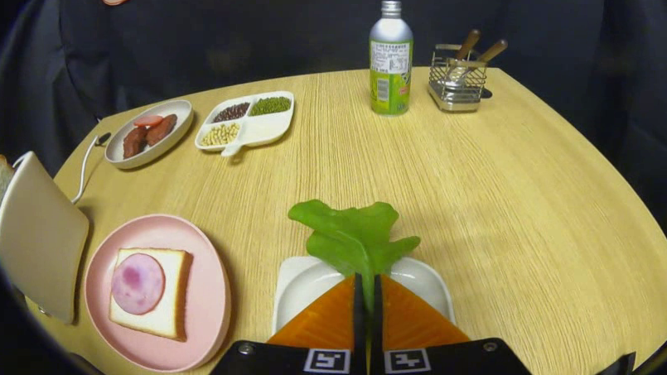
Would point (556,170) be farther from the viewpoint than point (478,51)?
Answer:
no
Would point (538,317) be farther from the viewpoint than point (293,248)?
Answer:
no
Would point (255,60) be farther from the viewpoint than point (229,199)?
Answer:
yes
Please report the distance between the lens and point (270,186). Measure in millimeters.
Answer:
319
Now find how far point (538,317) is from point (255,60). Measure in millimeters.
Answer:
766
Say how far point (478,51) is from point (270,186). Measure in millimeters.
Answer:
645
